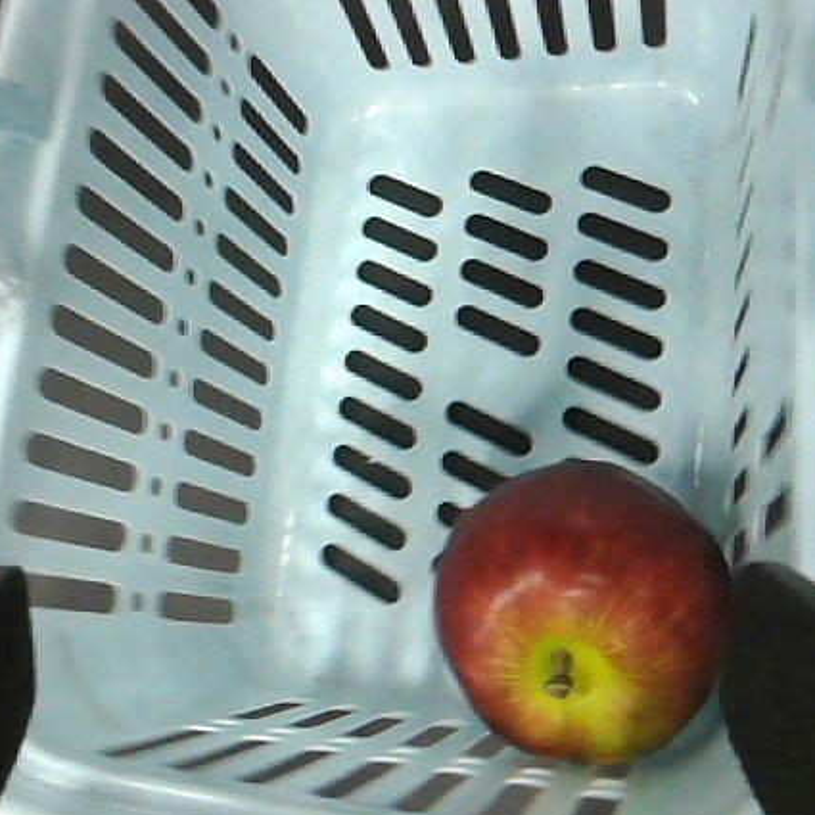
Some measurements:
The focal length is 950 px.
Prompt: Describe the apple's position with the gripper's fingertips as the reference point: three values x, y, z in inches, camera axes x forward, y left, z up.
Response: (4.8, -2.0, -0.7)

